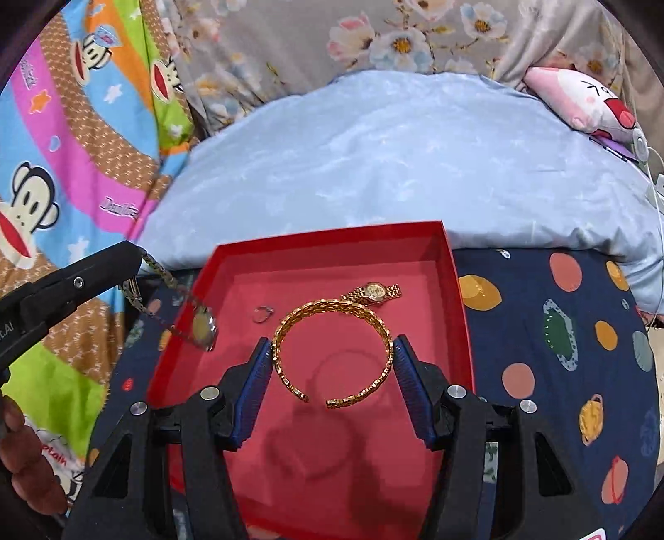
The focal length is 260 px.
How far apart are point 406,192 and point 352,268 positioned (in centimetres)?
10.9

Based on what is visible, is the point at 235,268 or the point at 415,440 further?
the point at 235,268

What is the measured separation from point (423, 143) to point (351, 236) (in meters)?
0.25

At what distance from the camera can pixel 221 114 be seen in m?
0.83

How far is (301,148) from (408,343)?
429mm

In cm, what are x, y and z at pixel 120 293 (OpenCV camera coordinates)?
(-36.3, 2.4, 32.8)

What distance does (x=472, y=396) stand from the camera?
70 mm

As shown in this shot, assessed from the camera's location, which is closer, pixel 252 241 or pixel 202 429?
pixel 202 429

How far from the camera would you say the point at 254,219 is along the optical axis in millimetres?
308

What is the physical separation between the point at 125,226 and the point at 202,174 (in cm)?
20.8

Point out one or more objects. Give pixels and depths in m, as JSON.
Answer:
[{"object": "red tray", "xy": [460, 316], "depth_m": 0.156}, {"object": "gold watch", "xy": [374, 292], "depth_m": 0.224}]

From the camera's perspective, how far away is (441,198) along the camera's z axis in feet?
0.84

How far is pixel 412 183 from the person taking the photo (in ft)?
0.93

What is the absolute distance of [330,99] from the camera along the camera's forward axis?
0.68 m

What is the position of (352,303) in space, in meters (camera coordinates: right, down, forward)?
(0.010, 0.012, 0.133)

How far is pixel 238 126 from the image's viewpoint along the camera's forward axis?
27.61 inches

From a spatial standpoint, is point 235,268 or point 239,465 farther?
point 235,268

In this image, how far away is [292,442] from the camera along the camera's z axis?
164 millimetres
